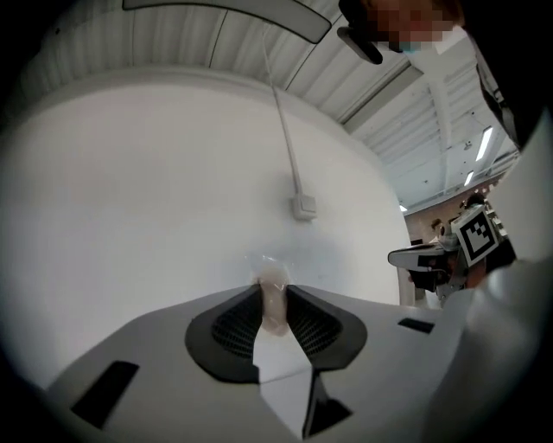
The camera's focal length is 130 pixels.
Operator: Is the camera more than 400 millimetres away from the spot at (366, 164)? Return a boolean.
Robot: True
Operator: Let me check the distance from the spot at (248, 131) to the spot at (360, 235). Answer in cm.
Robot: 72.8 centimetres
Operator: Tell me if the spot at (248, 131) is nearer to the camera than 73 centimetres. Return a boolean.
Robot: True
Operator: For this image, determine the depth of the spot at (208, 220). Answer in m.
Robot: 0.315 metres
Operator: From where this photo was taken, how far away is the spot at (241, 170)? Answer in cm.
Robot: 39.8 centimetres
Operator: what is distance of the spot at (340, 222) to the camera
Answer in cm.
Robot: 54.8 centimetres
